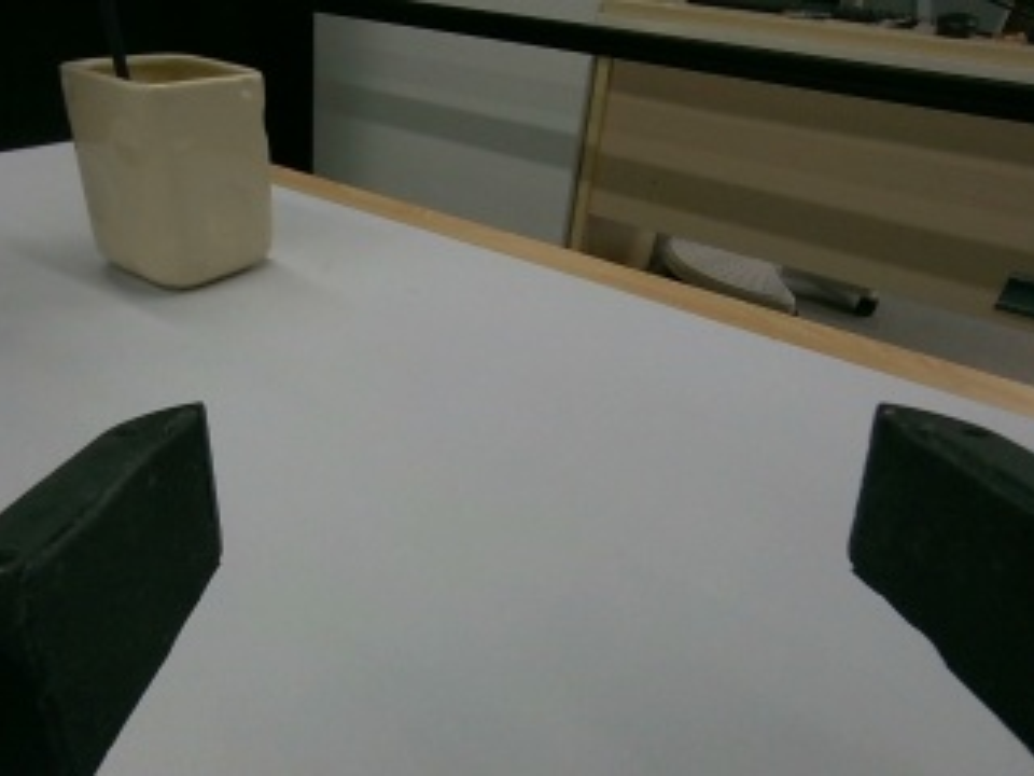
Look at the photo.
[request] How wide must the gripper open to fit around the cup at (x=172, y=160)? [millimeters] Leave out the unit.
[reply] 96
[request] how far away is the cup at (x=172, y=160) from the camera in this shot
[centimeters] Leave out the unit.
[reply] 34.2
